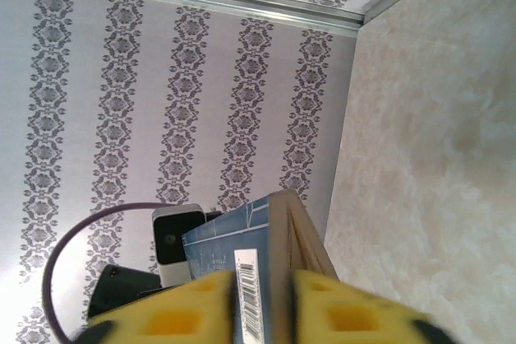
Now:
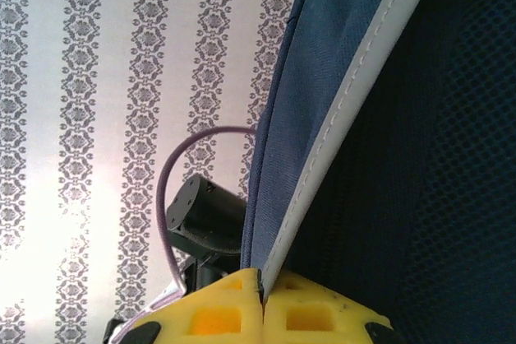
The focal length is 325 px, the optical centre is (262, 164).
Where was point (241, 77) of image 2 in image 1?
[214, 142]
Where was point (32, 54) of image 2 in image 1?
[0, 122]
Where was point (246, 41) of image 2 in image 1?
[219, 105]
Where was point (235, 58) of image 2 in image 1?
[207, 123]
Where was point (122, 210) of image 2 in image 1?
[86, 278]
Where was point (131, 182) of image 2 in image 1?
[96, 249]
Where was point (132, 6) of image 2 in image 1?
[100, 71]
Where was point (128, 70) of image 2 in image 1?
[95, 136]
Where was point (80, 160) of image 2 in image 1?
[43, 227]
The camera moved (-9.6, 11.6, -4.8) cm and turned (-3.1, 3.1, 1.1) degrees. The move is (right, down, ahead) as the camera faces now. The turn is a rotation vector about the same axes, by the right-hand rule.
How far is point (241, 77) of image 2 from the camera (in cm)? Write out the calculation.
In image 1: (214, 142)
Lens distortion: small
Corrected for the turn = (214, 142) rotated by (3.1, -3.1, -1.1) degrees = (195, 125)
Shift in y = 125 - 77 = 48 px
Pixels from centre = 125 - 164 = -39 px
Depth = (focal length * move down - pixels from centre * move ahead) / shift = (325 * 11.6 - (-39) * (-4.8)) / 48 = (3770 - 187.2) / 48 = 3582.8 / 48 = 74.6 cm
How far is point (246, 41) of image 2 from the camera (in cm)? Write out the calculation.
In image 1: (219, 105)
Lens distortion: small
Corrected for the turn = (219, 105) rotated by (3.1, -3.1, -1.1) degrees = (199, 87)
Shift in x = 199 - 246 = -47 px
Pixels from centre = 199 - 262 = -63 px
Depth = (focal length * move right - pixels from centre * move ahead) / shift = (325 * (-9.6) - (-63) * (-4.8)) / (-47) = (-3120 - 302.4) / (-47) = -3422.4 / (-47) = 72.8 cm
